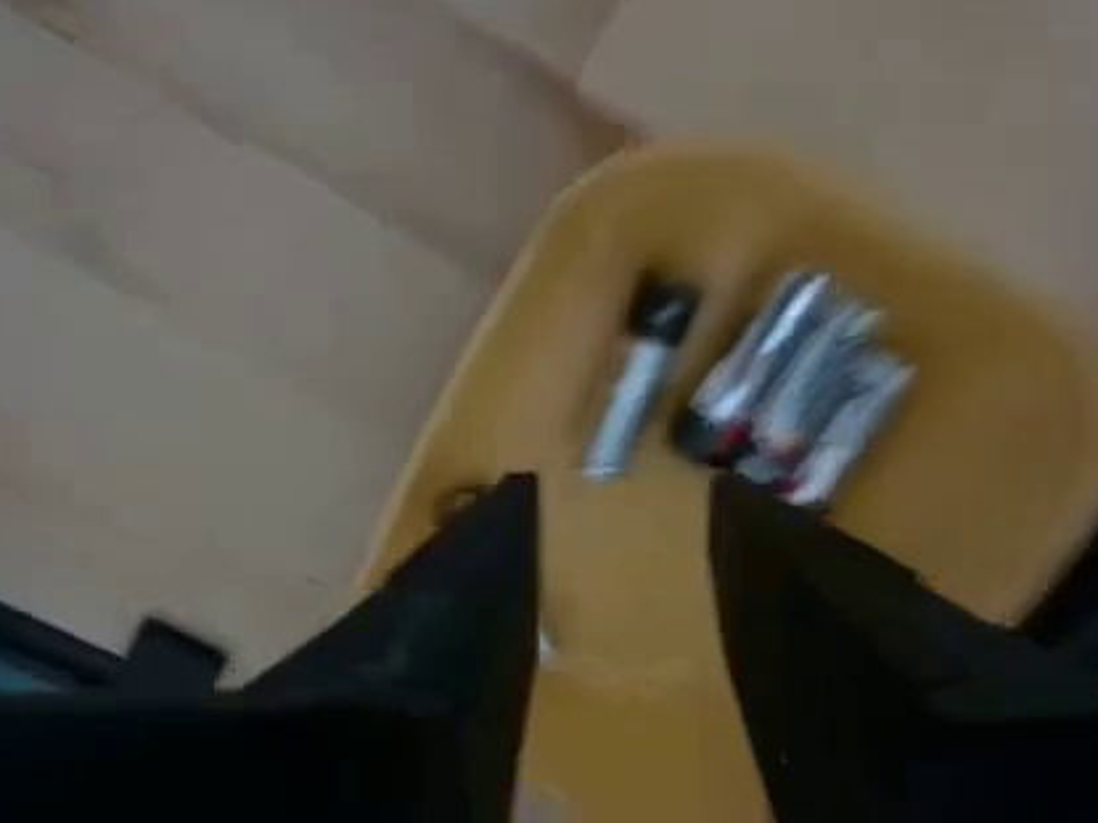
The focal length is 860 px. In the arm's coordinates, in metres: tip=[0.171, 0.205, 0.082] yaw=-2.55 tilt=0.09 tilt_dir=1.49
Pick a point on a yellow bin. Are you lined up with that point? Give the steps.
Yellow bin: at (1017, 440)
Spot straight below the gripper: (620, 272)
Offset right in the image ~ 0.076 m
Offset up in the image ~ -0.022 m
Image right, in the arm's axes = (cos(yaw), sin(yaw)) = (cos(-2.55), sin(-2.55)) = (-0.830, -0.558)
Image up, in the arm's axes = (-sin(yaw), cos(yaw)) = (0.558, -0.830)
Move = offset right * image right + offset up * image up = 0.076 * (-0.830, -0.558) + (-0.022) * (0.558, -0.830) = (-0.075, -0.024) m
New position = tip + move = (0.171, 0.205) + (-0.075, -0.024) = (0.096, 0.181) m
Distance to move = sqrt((-0.075)**2 + (-0.024)**2) = 0.079 m
Lined up (within 0.02 m)? 0.079 >= 0.02, so no
